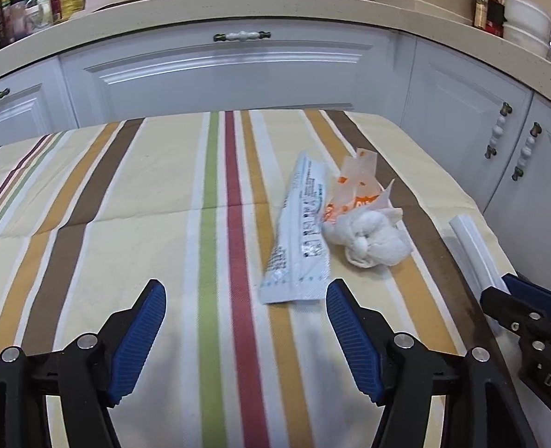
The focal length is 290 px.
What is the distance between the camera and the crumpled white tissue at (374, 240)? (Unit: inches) About 6.7 in.
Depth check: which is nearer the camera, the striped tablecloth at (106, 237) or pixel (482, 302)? Pixel (482, 302) is in front.
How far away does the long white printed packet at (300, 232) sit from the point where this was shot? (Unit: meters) I'd say 0.170 m.
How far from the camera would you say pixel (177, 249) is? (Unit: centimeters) Roughly 19.0 cm.
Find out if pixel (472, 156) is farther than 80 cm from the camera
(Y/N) N
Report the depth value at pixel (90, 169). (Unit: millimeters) 260 mm.
